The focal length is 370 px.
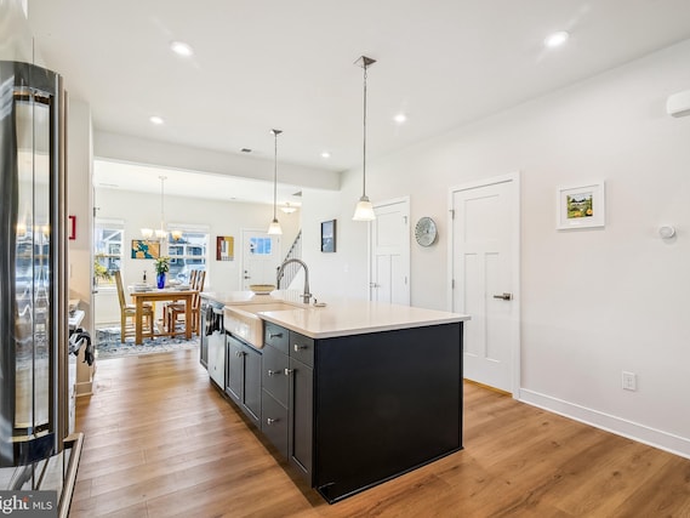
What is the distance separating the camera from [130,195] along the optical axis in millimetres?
7806

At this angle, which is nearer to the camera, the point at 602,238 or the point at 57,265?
the point at 57,265

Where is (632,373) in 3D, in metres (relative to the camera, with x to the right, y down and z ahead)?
(2.07, 0.82, 2.56)

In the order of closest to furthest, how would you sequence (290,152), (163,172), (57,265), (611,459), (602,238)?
(57,265) < (611,459) < (602,238) < (290,152) < (163,172)

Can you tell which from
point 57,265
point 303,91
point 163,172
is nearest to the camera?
point 57,265

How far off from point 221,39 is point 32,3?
1.00 m

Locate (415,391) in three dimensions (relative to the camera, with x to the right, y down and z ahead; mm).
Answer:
(422, 788, 2176)

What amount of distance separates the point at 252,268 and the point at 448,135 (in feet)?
20.8

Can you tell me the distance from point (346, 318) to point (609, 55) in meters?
2.60

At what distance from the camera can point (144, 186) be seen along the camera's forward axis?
7291mm

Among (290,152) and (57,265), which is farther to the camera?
(290,152)

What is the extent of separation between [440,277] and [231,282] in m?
6.05

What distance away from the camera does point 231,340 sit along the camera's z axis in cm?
309

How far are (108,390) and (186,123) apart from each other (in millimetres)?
2771

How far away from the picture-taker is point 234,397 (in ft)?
9.84

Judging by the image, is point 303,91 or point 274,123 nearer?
point 303,91

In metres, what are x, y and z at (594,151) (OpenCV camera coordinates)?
(1.94, -0.84, 2.77)

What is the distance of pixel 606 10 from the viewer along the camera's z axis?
6.84 ft

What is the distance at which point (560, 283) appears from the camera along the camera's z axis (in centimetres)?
300

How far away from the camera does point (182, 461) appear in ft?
7.58

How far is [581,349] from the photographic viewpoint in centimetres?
286

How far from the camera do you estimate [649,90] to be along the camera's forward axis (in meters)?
2.49

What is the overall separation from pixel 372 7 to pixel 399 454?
2592mm
